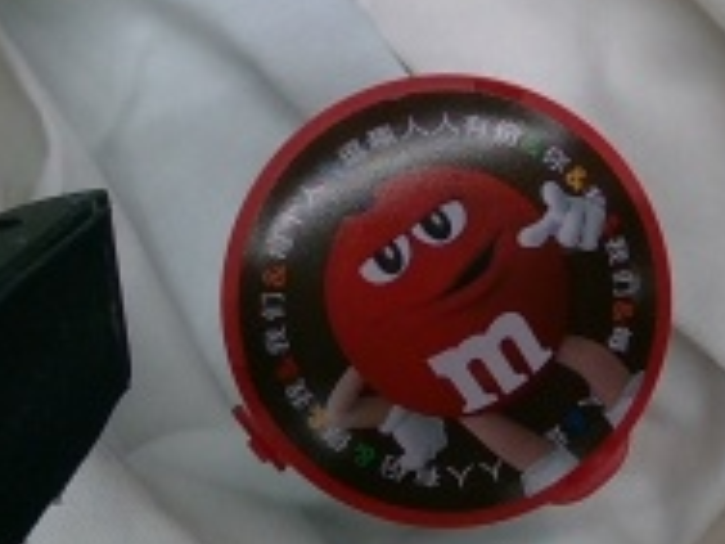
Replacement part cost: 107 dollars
(1) From where the camera stands, is the spot at [711, 538] or the tin at [507, 414] closer? Answer in a sentence.
Solution: In the comparison between the spot at [711, 538] and the tin at [507, 414], the closer to the camera is the tin at [507, 414].
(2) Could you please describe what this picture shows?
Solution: A round red container decorated with a cartoon candy character and Chinese writing lies on pale fabric, with a dark object at the left edge.
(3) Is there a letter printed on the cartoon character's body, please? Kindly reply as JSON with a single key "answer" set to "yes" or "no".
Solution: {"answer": "yes"}
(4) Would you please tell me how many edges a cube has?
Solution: Twelve edges
(5) What's the camera's distance to the spot at [541, 345]? Answer in a sentence.
Solution: From the look of it, the spot at [541, 345] is 11.6cm from the camera.
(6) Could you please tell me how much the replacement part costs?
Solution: The replacement part costs 107 dollars.
